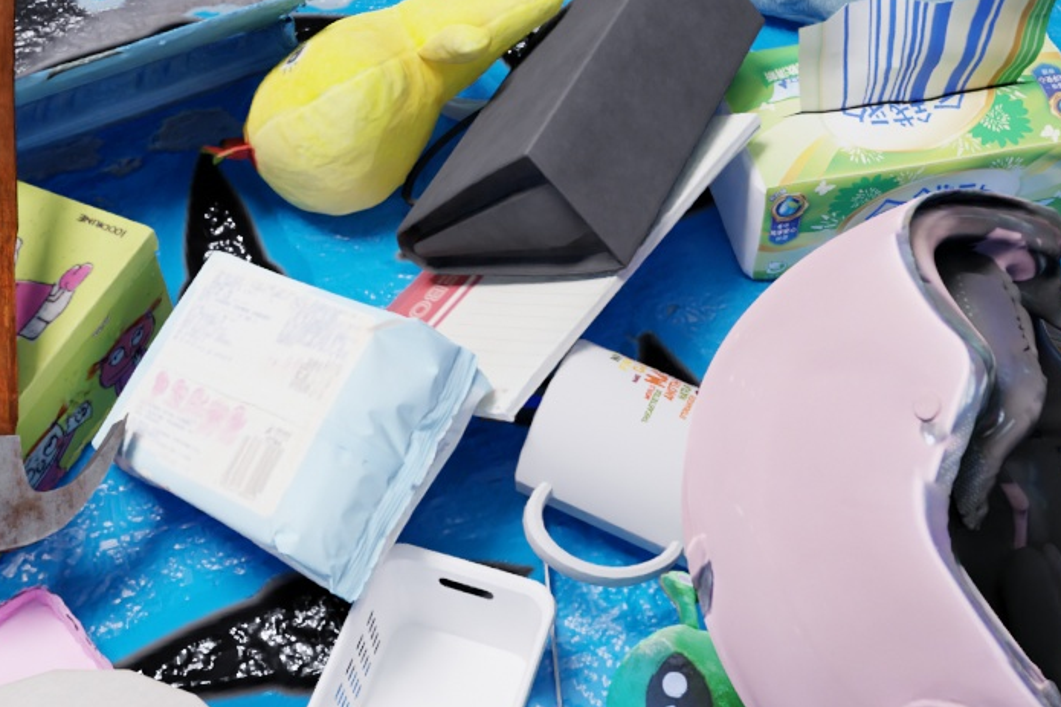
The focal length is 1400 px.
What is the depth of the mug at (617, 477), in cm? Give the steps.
Edge pixels: (602, 346), (602, 586)
True size ≈ 10.6 cm
Size in the image = 586 − 346 = 240 px
Depth = focal length × true size ÷ size in the image = 1400 × 10.6 ÷ 240 = 61.8 cm
